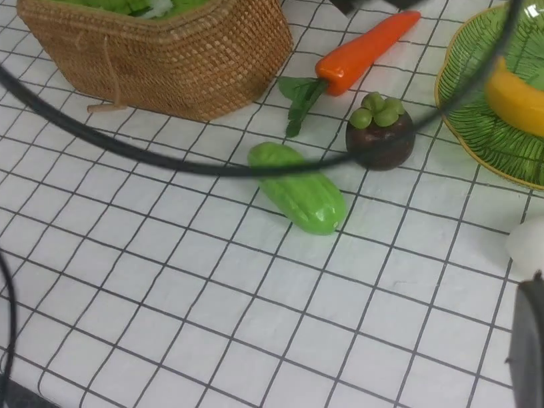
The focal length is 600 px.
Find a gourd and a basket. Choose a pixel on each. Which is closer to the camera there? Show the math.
Gourd: pixel (305, 195), depth ≈ 51.0 cm
Basket: pixel (186, 65), depth ≈ 57.4 cm
Depths: 51.0 < 57.4
Answer: gourd
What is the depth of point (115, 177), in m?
0.627
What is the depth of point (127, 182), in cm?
61.8
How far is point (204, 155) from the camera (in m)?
0.618
